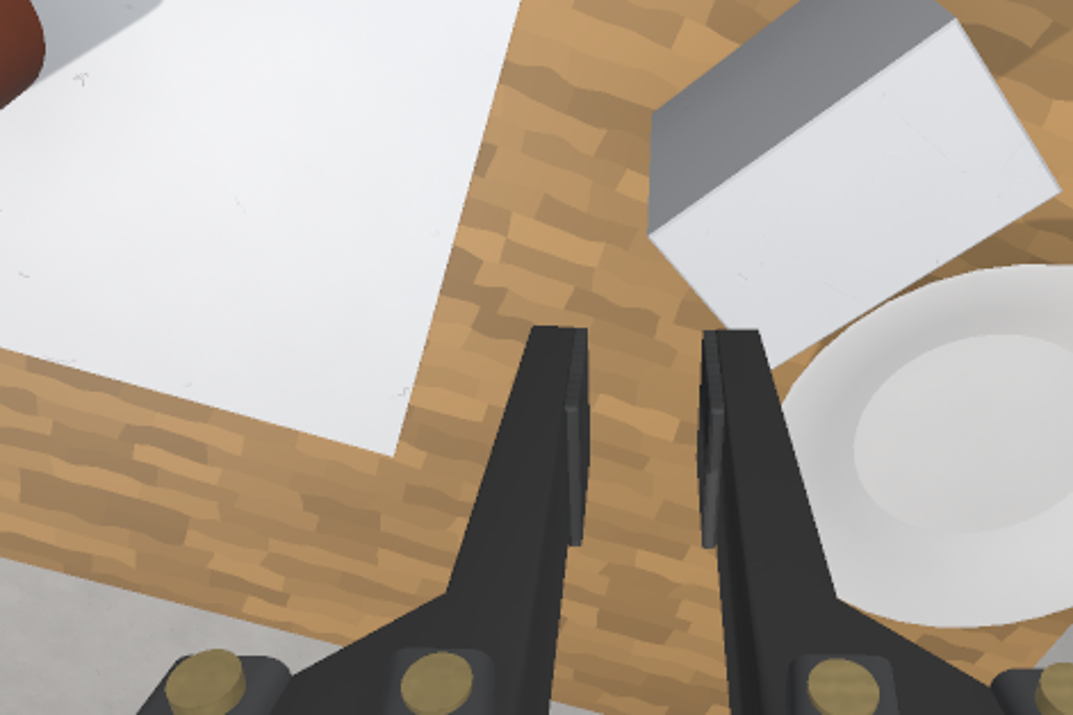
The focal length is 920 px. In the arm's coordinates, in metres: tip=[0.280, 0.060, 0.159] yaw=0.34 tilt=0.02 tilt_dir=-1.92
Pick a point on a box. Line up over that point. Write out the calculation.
Box: pixel (837, 160)
Where the gripper would land: (656, 6)
Error right in the picture ≈ 0.044 m
Error up in the picture ≈ -0.014 m
Picture right, in the arm's axes = (cos(yaw), sin(yaw)) = (cos(0.34), sin(0.34)) = (0.943, 0.333)
Picture up, in the arm's axes = (-sin(yaw), cos(yaw)) = (-0.333, 0.943)
Move = error right × picture right + error up × picture up = 0.044 × (0.943, 0.333) + (-0.014) × (-0.333, 0.943) = (0.046, 0.001) m
New position = tip + move = (0.280, 0.060) + (0.046, 0.001) = (0.326, 0.061) m
Length of the move = √(0.046² + 0.001²) = 0.046 m
Lined up to begin with (within 0.02 m)? 0.046 ≥ 0.02, so no
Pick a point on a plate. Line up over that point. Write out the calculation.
Plate: pixel (1008, 442)
Where the gripper would land: (656, 6)
Error right in the picture ≈ 0.148 m
Error up in the picture ≈ -0.171 m
Picture right, in the arm's axes = (cos(yaw), sin(yaw)) = (cos(0.34), sin(0.34)) = (0.943, 0.333)
Picture up, in the arm's axes = (-sin(yaw), cos(yaw)) = (-0.333, 0.943)
Move = error right × picture right + error up × picture up = 0.148 × (0.943, 0.333) + (-0.171) × (-0.333, 0.943) = (0.197, -0.112) m
New position = tip + move = (0.280, 0.060) + (0.197, -0.112) = (0.477, -0.052) m
Length of the move = √(0.197² + (-0.112)²) = 0.227 m
Lined up to begin with (within 0.02 m)? 0.227 ≥ 0.02, so no
